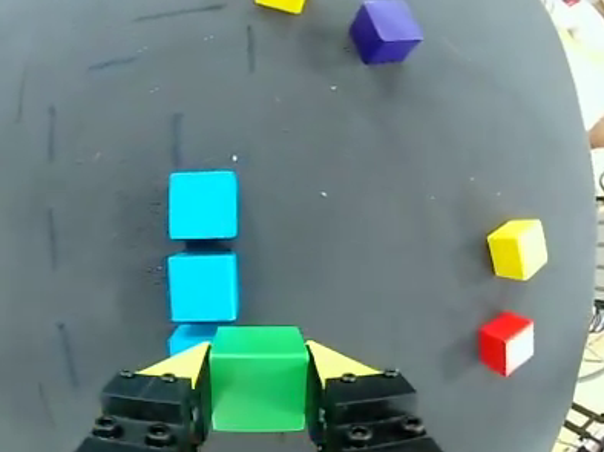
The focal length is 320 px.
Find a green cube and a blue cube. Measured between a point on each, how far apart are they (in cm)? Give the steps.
Green cube: pixel (258, 363), depth ≈ 9.4 cm
Blue cube: pixel (203, 198), depth ≈ 14.3 cm
Gap in the image plane ≈ 6.0 cm
Depth gap = 14.3 - 9.4 = 4.9 cm
Total distance = √(gap in the image plane² + depth gap²) = √(6.0² + 4.9²) = 7.7 cm
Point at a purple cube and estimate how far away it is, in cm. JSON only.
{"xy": [387, 32], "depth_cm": 14.7}
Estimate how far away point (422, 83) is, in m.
0.179
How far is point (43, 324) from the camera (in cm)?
16.7
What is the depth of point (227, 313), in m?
0.142
